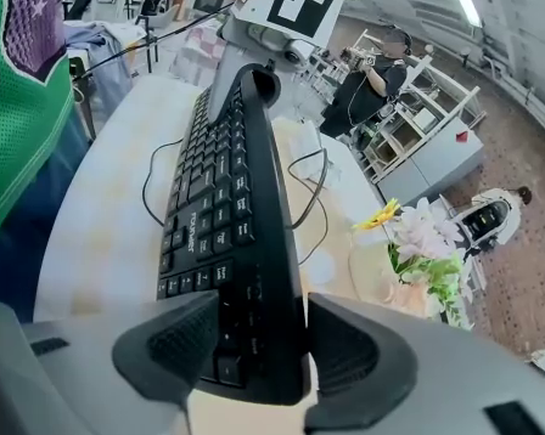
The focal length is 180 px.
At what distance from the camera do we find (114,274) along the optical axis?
150 millimetres

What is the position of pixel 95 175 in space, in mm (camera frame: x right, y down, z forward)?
(-232, -52, 178)

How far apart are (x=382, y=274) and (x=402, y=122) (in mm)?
3702

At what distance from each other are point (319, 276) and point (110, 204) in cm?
31.0

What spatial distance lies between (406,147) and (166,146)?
317.3cm

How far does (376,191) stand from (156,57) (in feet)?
12.34

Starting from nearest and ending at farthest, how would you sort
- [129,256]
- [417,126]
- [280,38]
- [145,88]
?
[280,38]
[129,256]
[145,88]
[417,126]

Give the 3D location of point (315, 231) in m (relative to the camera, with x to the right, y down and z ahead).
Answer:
(0.079, 0.026, 0.332)

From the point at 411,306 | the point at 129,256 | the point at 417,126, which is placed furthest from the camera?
the point at 417,126

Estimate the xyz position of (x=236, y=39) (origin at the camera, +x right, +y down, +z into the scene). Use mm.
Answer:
(-34, -179, 136)

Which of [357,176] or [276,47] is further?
[357,176]

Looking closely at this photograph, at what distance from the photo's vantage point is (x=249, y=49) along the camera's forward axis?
0.483ft

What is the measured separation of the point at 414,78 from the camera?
2042mm

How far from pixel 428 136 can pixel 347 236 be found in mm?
2749

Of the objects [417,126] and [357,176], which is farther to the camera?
[417,126]

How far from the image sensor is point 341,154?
593 millimetres

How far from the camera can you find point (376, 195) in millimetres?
2580

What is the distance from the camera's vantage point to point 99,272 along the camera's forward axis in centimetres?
14.1

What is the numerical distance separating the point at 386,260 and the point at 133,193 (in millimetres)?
379

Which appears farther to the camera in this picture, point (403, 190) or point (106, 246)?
point (403, 190)

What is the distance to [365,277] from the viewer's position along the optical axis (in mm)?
287

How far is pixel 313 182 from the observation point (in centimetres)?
40.6

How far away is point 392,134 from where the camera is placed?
290.0cm
